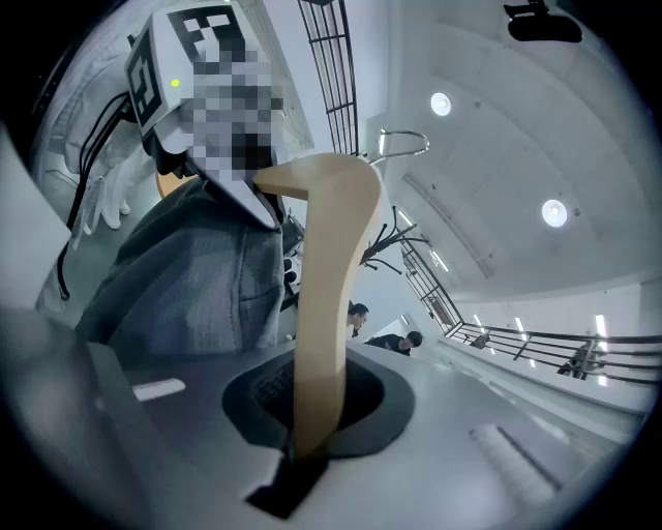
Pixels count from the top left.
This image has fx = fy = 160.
**For this image, determine the depth of pixel (224, 167). No need to be exact.**
It's roughly 10 centimetres from the lens.

**Tell me the distance from the viewpoint to pixel (273, 155). No need to be exact.**
About 14 centimetres.

**What's the depth to pixel (258, 152)? No need to be exact.**
13 centimetres or so.

